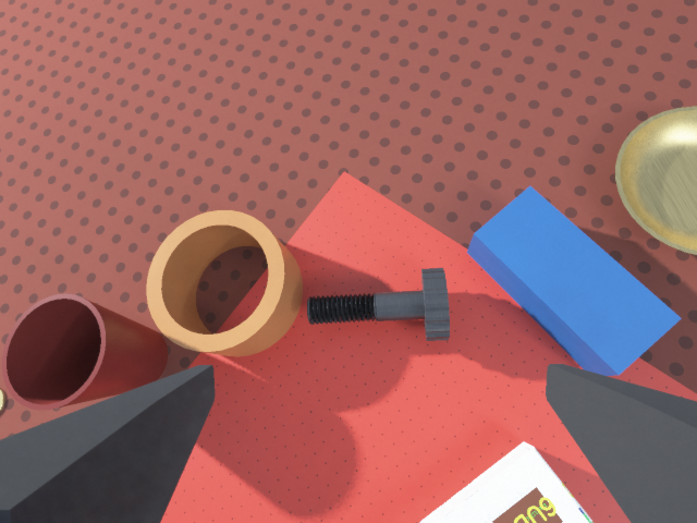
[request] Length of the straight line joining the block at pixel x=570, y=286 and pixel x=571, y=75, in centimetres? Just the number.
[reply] 18.9
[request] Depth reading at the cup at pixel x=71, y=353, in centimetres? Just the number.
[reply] 29.9
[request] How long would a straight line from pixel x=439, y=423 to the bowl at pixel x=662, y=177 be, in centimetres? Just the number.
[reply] 23.5
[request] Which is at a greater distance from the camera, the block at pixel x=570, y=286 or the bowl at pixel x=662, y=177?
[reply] bowl
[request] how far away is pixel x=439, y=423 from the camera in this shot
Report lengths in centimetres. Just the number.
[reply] 28.7
